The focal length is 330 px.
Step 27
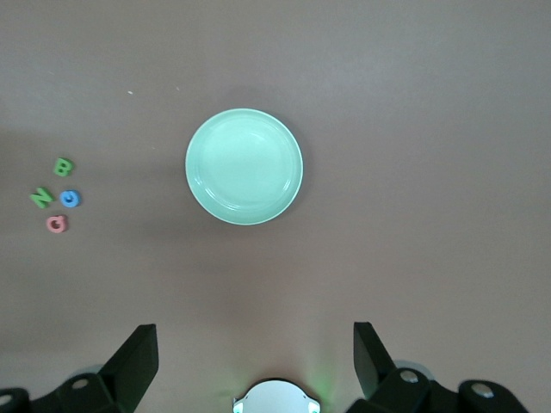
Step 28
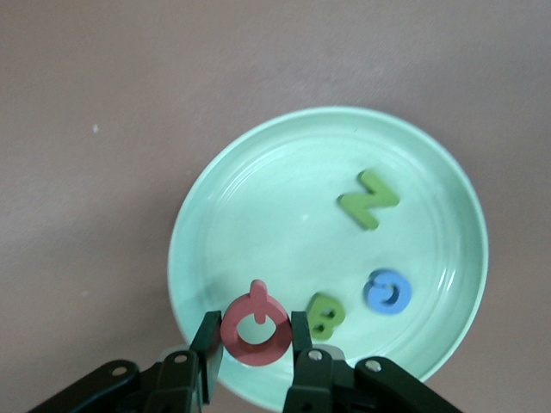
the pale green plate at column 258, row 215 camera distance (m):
0.218
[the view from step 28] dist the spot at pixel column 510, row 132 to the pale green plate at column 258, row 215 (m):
0.178
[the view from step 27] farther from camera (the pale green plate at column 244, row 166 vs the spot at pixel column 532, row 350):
spot at pixel column 532, row 350
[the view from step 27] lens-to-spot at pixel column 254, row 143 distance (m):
0.571
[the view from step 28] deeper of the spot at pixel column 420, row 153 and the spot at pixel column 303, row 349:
spot at pixel column 420, row 153
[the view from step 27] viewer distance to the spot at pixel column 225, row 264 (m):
0.640
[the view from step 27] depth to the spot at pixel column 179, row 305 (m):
0.669
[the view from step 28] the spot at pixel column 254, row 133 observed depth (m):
0.186
